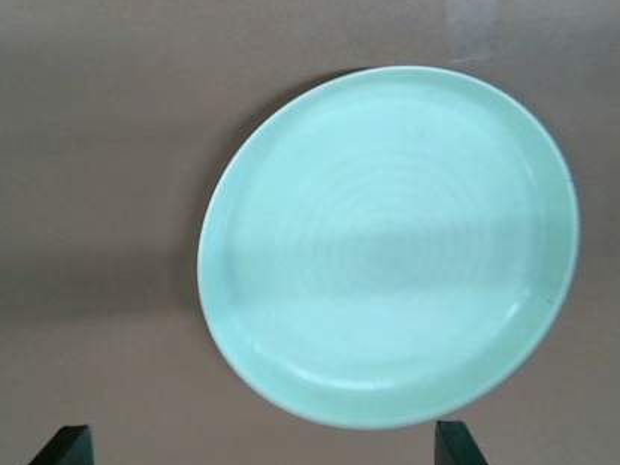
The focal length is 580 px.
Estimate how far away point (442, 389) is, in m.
0.32
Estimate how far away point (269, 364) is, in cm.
30.2
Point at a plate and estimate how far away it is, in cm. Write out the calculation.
Pixel: (390, 235)
Endpoints: (199, 246), (577, 246)
Span in the image = 577 - 199 = 378 px
True span ~ 18.8 cm
Depth = focal length * true span / span in the image = 580 * 18.8 / 378 = 28.8 cm
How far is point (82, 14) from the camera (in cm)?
23.8
